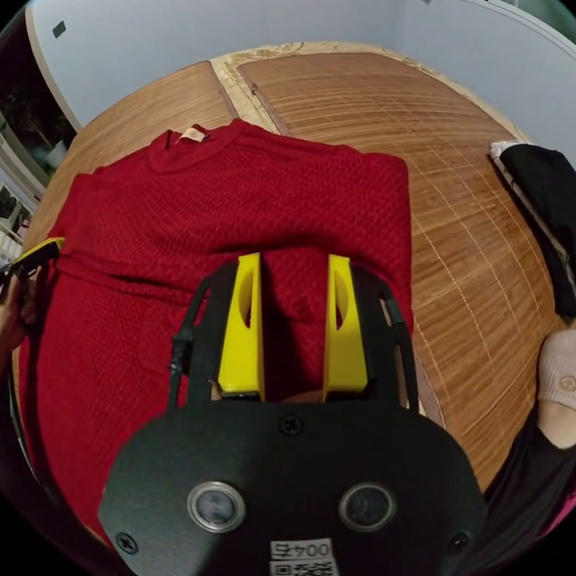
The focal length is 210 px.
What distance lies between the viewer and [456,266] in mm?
172

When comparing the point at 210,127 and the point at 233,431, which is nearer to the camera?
the point at 233,431

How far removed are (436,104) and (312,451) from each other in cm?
64.3

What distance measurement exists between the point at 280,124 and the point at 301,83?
22.8 cm

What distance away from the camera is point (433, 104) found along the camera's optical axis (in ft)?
0.944

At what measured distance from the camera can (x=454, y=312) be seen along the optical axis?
158 mm

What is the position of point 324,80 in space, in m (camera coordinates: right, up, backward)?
(0.086, 0.500, -0.341)

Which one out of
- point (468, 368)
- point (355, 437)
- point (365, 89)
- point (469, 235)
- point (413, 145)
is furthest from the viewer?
point (365, 89)

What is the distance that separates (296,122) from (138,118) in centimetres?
54.9

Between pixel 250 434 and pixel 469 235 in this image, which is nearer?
pixel 250 434

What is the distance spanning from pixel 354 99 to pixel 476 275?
1.300 feet

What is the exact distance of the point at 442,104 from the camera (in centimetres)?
29.2

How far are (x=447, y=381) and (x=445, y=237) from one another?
0.488 ft

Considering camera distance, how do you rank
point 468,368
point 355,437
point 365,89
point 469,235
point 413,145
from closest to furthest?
point 355,437, point 468,368, point 469,235, point 413,145, point 365,89

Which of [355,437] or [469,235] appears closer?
[355,437]

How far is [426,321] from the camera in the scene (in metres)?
0.159

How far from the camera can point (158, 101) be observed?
42.2 centimetres

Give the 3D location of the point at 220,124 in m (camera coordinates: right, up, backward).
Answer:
(-0.129, 0.294, -0.295)

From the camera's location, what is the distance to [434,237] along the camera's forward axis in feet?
0.605

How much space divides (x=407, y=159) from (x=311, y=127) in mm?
156

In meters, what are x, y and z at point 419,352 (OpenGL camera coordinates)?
(0.111, -0.057, -0.151)

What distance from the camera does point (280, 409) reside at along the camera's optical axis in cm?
5.2

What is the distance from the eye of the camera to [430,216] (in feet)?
0.635
